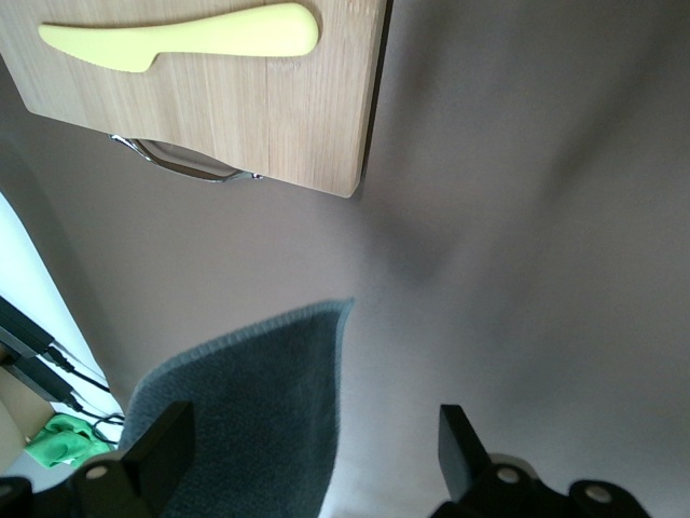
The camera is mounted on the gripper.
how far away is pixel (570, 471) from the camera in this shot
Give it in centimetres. 39.0 cm
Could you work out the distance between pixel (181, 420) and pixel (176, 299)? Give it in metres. 0.289 m
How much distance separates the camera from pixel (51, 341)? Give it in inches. 22.9 in
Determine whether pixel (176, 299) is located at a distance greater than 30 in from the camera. no
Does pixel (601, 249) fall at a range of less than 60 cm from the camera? yes
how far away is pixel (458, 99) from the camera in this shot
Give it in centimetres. 20.6 cm
